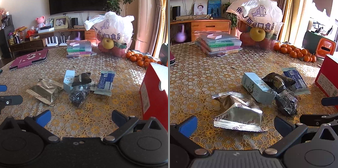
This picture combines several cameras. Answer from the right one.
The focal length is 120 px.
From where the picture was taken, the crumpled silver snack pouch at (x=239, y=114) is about 7 inches away.
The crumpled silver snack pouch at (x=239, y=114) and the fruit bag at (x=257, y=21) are 15 inches apart.
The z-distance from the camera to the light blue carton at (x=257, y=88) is 10 inches.
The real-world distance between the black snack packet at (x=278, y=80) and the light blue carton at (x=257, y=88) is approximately 2 inches.
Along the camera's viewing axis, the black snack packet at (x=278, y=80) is 10 inches out.
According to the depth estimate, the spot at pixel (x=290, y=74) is 13 inches from the camera.
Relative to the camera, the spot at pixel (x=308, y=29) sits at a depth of 61 inches.
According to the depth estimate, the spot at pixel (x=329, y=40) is 23 inches from the camera.
